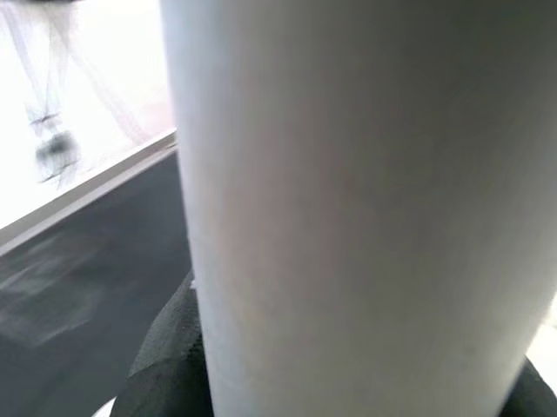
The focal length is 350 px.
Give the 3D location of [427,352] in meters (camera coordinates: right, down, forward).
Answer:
(0.024, 0.024, 0.057)

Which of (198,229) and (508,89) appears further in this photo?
(198,229)

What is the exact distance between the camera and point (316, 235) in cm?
5.2

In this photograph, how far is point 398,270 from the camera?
51mm

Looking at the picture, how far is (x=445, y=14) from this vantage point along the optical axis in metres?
0.039

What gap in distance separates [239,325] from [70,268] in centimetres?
31.4

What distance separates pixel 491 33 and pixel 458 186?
0.018 meters

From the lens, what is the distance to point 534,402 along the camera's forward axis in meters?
0.060

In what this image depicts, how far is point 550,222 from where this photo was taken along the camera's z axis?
50 millimetres

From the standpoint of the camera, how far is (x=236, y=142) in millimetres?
51

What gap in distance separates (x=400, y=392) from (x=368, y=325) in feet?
0.052

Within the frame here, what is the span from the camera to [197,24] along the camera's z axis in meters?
0.048

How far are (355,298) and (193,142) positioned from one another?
3.5 centimetres

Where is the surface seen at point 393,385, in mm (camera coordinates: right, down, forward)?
(20, 31, 60)

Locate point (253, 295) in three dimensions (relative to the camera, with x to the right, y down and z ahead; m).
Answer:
(-0.004, 0.015, 0.059)

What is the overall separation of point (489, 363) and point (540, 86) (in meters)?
0.045

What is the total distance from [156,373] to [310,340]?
0.028 m

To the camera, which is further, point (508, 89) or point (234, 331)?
point (234, 331)

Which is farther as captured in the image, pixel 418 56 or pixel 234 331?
pixel 234 331

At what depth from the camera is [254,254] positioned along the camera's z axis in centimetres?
5.6

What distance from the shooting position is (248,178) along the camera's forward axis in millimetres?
52
